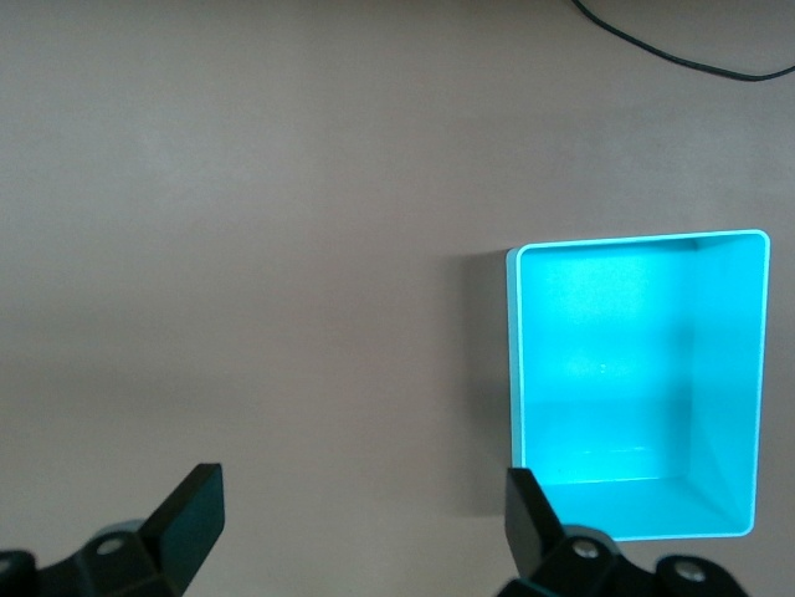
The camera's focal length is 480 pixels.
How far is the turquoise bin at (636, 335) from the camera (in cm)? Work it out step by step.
Physical span ≈ 32.3 cm
Edges: (637, 238), (646, 539)
Span in pixels = √((646 − 637)² + (539 − 238)²) = 301 px
Depth = focal length × physical span ÷ span in pixels = 480 × 32.3 ÷ 301 = 51.5 cm
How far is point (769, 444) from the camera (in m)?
0.582
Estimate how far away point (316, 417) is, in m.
0.588
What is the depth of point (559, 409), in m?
0.580
